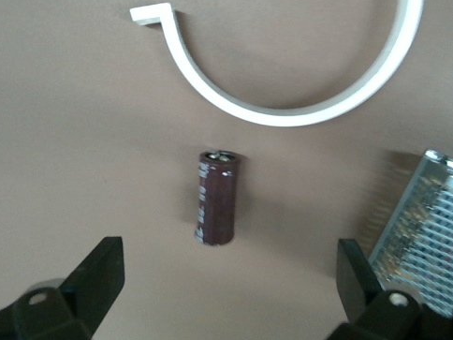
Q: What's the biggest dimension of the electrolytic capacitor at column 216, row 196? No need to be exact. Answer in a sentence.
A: End to end, the electrolytic capacitor at column 216, row 196 spans about 0.07m.
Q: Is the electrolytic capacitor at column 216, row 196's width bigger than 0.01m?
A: yes
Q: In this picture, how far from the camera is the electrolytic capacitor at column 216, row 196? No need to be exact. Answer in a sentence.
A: From the viewpoint of this photo, the electrolytic capacitor at column 216, row 196 is 0.25m away.
